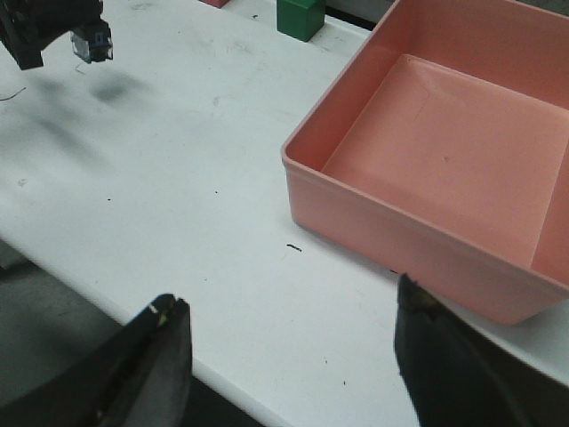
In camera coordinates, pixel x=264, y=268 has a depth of 40.4 cm.
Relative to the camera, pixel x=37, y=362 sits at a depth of 110.1 cm.
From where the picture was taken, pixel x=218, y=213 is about 43.7 cm away.
